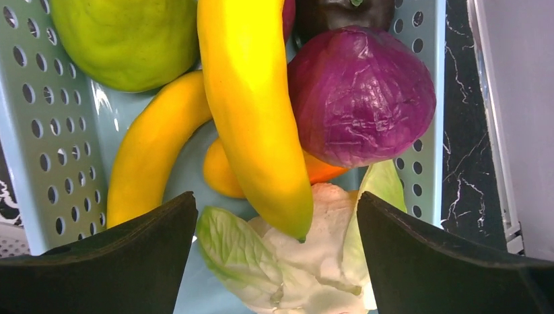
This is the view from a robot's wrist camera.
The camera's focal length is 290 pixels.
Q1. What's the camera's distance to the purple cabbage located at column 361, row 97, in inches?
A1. 4.9 in

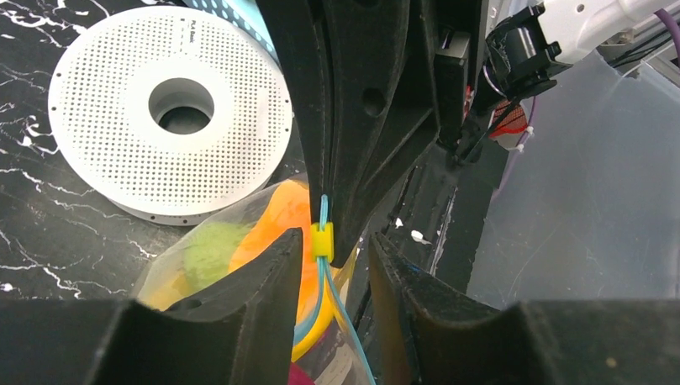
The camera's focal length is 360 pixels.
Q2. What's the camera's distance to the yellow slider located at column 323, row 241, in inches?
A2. 5.6 in

